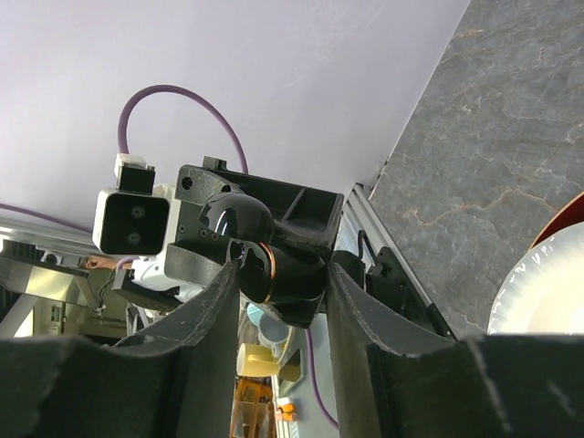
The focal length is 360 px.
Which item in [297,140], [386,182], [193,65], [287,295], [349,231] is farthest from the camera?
[349,231]

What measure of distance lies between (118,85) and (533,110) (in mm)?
617

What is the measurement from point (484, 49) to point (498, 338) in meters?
0.577

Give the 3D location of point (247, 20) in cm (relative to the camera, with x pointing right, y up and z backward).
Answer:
(-7.0, 32.9, -58.5)

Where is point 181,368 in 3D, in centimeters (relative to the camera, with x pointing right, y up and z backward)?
(-1.8, -2.4, -5.7)

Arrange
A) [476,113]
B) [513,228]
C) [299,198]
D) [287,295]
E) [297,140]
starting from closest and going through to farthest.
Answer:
[287,295], [299,198], [513,228], [476,113], [297,140]

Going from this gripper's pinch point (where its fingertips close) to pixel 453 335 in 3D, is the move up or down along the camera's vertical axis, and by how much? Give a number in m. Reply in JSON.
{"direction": "down", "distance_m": 0.119}

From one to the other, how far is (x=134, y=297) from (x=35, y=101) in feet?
1.351

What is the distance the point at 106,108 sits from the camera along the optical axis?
2.057 ft

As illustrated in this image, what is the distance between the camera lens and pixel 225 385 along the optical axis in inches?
3.76

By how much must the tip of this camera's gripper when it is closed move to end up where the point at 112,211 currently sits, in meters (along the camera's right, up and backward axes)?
(-0.111, 0.026, -0.077)

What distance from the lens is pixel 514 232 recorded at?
0.383m

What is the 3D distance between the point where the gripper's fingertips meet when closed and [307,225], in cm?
2.7

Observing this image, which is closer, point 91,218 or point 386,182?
point 386,182

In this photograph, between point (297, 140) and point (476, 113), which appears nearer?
point (476, 113)

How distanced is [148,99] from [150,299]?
1.192 feet

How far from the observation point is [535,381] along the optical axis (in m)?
0.031

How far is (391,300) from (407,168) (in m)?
0.235

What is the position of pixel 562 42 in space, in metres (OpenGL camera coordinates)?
(0.293, 0.191, -0.380)

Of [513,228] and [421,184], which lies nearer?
[513,228]

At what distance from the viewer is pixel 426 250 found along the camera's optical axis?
0.510 meters

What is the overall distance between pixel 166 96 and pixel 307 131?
0.267 m

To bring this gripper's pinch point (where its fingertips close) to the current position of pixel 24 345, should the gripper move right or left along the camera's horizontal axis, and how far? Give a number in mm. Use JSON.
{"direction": "left", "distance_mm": 23}

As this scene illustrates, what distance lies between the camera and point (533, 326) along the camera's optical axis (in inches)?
12.02

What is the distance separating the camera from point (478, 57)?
49.9 cm

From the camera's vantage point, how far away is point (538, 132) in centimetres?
38.1

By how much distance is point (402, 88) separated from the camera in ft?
2.221
